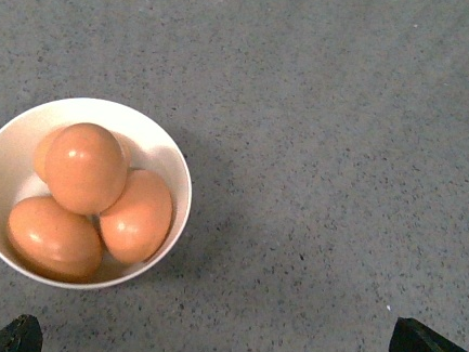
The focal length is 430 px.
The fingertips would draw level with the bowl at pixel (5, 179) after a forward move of 156 mm.
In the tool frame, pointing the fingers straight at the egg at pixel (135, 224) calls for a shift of 29 mm left and 44 mm down.
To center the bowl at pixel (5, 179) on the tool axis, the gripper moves 106 mm left and 29 mm down.
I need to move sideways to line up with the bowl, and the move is 106 mm left.
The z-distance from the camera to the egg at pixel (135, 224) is 234 mm.
